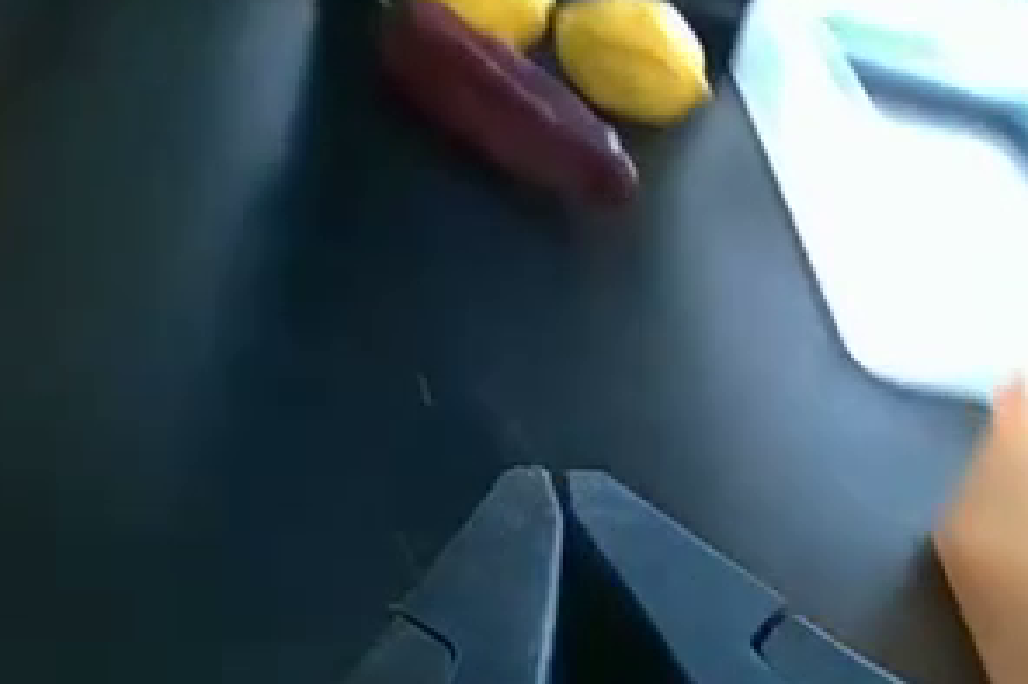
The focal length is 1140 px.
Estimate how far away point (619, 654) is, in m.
0.079
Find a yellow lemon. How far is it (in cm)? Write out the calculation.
Position in the image: (626, 43)
Opposite edges: (557, 55), (703, 55)
Size in the image = 703 − 557 = 146 px
Actual size ≈ 6.4 cm
Distance from the camera = focal length × actual size ÷ size in the image = 1140 × 6.4 ÷ 146 = 50.0 cm
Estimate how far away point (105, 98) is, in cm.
40.5
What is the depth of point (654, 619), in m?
0.073
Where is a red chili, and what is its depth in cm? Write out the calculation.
Position in the image: (481, 92)
Opposite edges: (479, 149), (538, 63)
Size in the image = √((538 − 479)² + (149 − 63)²) = 104 px
Actual size ≈ 4.2 cm
Distance from the camera = focal length × actual size ÷ size in the image = 1140 × 4.2 ÷ 104 = 46.0 cm
